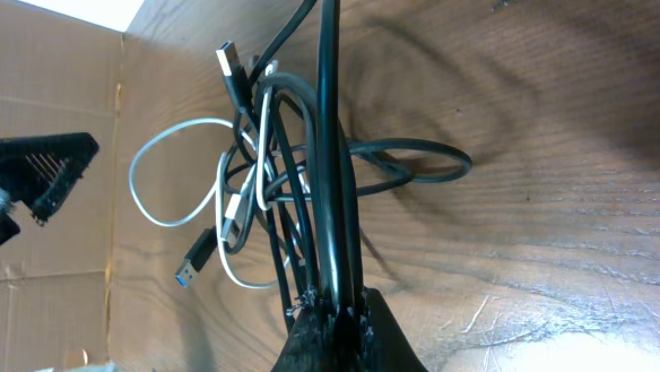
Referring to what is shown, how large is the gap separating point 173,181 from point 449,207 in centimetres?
48.3

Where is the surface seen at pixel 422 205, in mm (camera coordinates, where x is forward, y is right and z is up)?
(227, 57, -12)

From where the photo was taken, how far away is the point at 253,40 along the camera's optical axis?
403mm

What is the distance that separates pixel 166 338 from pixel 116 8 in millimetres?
737

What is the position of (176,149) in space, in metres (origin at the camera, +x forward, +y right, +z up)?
(0.572, -0.238, 0.056)

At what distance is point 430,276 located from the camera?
220mm

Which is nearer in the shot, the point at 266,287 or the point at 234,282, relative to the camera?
the point at 266,287

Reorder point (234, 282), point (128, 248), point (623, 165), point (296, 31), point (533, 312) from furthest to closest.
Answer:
point (128, 248) > point (234, 282) > point (296, 31) > point (533, 312) > point (623, 165)

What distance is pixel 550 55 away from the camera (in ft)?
0.575

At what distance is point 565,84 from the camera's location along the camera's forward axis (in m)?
0.170

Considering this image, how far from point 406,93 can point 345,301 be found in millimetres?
184

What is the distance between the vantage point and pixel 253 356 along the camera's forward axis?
368mm

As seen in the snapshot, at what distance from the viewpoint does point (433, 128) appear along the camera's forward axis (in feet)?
0.733

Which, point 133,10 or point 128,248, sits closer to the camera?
point 128,248

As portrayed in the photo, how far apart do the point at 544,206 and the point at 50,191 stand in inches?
12.75

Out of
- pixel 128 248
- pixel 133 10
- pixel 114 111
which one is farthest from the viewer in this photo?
pixel 114 111

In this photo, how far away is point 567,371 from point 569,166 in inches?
3.66

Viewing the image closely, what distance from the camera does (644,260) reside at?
0.475ft

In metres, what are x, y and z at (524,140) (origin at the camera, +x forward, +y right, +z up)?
(0.183, 0.098, 0.023)

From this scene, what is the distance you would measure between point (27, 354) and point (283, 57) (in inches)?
34.66

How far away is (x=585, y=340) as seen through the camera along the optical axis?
0.518 ft

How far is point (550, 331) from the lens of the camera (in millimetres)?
168

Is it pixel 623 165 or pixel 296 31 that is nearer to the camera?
pixel 623 165
